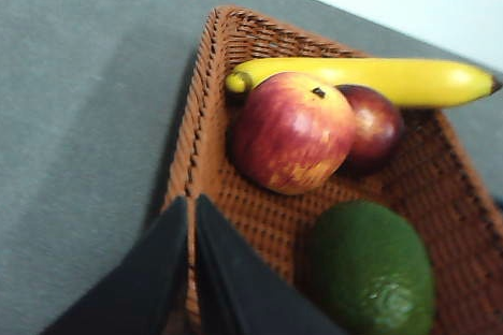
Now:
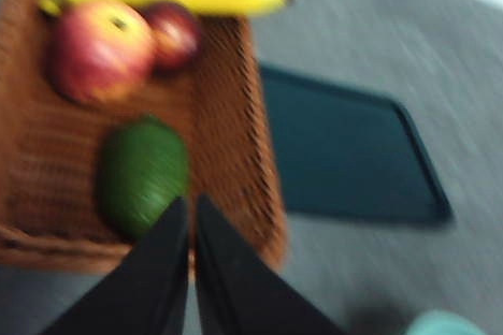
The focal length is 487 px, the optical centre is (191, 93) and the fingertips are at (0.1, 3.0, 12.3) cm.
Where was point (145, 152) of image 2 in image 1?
[380, 233]
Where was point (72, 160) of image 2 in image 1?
[268, 254]
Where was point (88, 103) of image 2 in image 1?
[279, 188]
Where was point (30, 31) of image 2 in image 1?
[217, 108]
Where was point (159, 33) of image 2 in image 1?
[356, 114]
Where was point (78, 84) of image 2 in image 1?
[274, 158]
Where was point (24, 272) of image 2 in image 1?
out of view
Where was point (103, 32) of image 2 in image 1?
[304, 98]
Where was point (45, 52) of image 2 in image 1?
[227, 134]
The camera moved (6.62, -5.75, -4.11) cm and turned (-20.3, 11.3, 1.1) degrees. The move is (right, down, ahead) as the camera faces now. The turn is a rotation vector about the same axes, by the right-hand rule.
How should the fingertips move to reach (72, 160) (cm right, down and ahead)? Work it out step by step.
Same point in image 1: (268, 254)
Lens distortion: small
With the camera's turn undone = (268, 254) rotated by (20.3, -11.3, -1.1) degrees = (170, 74)
Parallax in x = 170 - 72 = 98 px
Pixels from centre = 170 - 191 = -21 px
Depth = (focal length * move right - pixels from centre * move ahead) / parallax = (487 * 6.62 - (-21) * (-4.11)) / 98 = (3223.94 - 86.31) / 98 = 3137.63 / 98 = 32.0 cm
Right of the camera = (x - centre x) * depth / focal length = (72 - 191) * 32.0 / 487 = -7.8 cm
Down from the camera = (y - centre y) * depth / focal length = (160 - 93) * 32.0 / 487 = 4.4 cm
Offset = (right, down, depth) - fingertips = (-7.8, 4.4, 32.0) - (0.1, 3.0, 12.3) = (-7.9, 1.4, 19.7) cm
Is that point where the fingertips would close? no
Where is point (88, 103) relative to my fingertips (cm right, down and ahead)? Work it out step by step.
Same point in image 1: (279, 188)
Lens distortion: small
With the camera's turn undone = (279, 188) rotated by (20.3, -11.3, -1.1) degrees = (181, 12)
Parallax in x = 181 - 88 = 93 px
Pixels from centre = 181 - 191 = -10 px
Depth = (focal length * move right - pixels from centre * move ahead) / parallax = (487 * 6.62 - (-10) * (-4.11)) / 93 = (3223.94 - 41.1) / 93 = 3182.84 / 93 = 34.2 cm
Right of the camera = (x - centre x) * depth / focal length = (88 - 191) * 34.2 / 487 = -7.2 cm
Down from the camera = (y - centre y) * depth / focal length = (103 - 93) * 34.2 / 487 = 0.7 cm
Offset = (right, down, depth) - fingertips = (-7.2, 0.7, 34.2) - (0.1, 3.0, 12.3) = (-7.3, -2.3, 21.9) cm
Is that point where the fingertips would close? no
